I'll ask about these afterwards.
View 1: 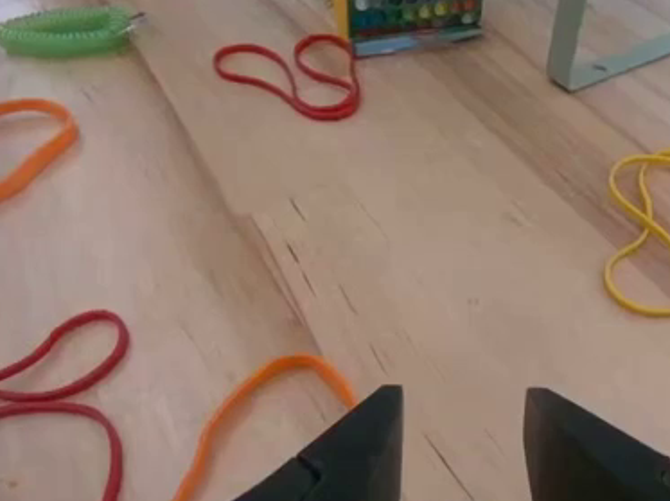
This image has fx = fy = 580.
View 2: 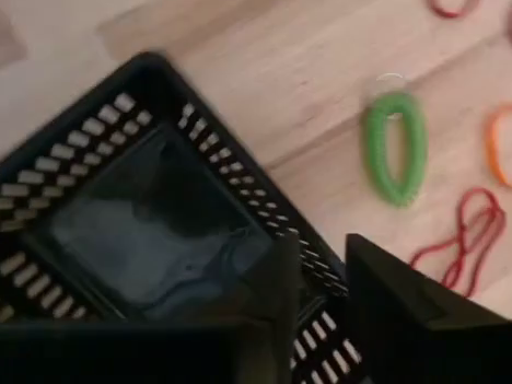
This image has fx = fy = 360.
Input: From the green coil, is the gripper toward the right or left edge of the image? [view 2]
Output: Left.
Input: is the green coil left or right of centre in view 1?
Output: Left.
